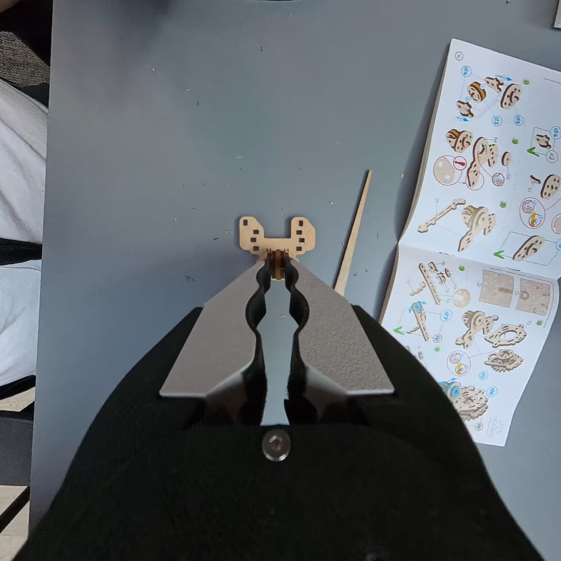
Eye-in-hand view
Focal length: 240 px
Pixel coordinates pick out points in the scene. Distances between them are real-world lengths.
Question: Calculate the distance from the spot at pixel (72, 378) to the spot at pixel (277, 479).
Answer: 218 millimeters

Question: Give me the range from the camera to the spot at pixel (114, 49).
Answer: 164 millimeters

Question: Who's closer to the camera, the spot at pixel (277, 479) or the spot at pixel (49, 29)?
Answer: the spot at pixel (277, 479)

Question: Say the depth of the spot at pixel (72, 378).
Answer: 184 millimeters

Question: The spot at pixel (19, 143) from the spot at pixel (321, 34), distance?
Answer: 265 millimeters

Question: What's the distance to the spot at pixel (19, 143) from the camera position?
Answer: 204 millimeters

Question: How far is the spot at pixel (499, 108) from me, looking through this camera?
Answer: 178 millimeters

